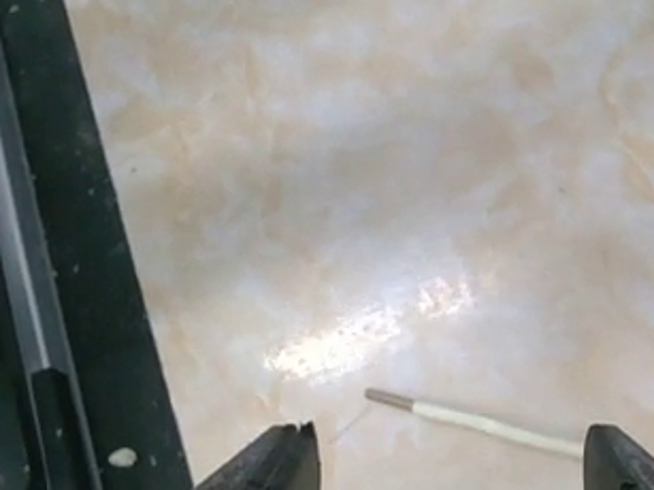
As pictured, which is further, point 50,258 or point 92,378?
point 50,258

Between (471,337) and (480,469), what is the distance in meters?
0.047

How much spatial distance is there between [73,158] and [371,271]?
0.481ft

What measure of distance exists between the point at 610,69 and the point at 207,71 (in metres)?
0.166

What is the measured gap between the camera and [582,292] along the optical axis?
0.315 meters

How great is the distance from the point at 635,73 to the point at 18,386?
258 mm

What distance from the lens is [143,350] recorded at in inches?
14.24

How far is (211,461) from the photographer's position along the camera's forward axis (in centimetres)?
33.0

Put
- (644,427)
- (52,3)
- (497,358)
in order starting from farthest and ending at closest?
1. (52,3)
2. (497,358)
3. (644,427)

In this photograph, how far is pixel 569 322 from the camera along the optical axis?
312 millimetres

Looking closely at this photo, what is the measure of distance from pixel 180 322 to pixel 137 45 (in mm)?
131

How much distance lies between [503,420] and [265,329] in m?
0.095

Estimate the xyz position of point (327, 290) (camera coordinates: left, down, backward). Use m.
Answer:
(-0.001, 0.017, -0.345)

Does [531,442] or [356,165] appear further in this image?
[356,165]

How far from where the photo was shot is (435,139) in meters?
0.357

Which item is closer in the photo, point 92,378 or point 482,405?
point 482,405

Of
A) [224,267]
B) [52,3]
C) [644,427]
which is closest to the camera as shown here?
[644,427]

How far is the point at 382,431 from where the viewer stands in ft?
1.039

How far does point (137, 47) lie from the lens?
41.6 centimetres

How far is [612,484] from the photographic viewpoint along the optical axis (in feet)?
0.391

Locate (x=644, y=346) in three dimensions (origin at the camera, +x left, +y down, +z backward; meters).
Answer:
(-0.108, 0.034, -0.301)

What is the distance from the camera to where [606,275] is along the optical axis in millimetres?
315

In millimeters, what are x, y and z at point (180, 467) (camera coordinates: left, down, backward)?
(52, 81, -339)
